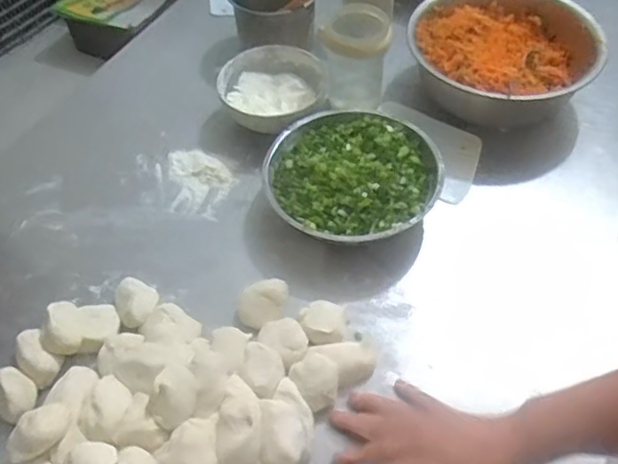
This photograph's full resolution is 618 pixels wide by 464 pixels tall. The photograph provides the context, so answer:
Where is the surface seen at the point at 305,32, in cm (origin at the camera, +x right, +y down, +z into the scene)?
(-0.5, -29.2, 88.6)

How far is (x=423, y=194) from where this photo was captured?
0.688m

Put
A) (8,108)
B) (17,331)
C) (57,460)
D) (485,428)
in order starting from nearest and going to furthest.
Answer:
(485,428), (57,460), (17,331), (8,108)

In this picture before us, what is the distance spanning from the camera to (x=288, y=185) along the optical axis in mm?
690

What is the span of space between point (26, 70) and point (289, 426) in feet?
6.992

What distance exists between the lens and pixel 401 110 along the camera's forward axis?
825mm

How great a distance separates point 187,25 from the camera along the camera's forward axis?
3.303 feet

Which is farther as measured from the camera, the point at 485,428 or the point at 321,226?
the point at 321,226

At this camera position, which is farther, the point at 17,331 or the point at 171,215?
the point at 171,215

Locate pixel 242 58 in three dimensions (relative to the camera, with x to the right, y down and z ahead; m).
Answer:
(-0.091, -0.239, 0.833)

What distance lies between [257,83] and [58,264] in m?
0.354

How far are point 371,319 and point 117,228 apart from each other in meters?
0.325

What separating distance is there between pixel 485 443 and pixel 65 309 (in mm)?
434

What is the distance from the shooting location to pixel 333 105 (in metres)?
0.831

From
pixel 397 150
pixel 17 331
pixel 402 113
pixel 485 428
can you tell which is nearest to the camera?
pixel 485 428

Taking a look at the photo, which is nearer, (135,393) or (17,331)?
(135,393)

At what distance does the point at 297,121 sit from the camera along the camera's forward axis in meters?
0.757

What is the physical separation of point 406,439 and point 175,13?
2.608 ft

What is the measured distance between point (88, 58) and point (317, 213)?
196.0cm

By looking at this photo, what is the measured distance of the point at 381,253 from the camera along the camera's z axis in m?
0.690

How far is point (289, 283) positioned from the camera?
2.238ft

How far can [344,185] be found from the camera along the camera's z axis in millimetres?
688

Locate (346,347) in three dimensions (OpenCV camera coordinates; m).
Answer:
(0.037, 0.113, 0.596)
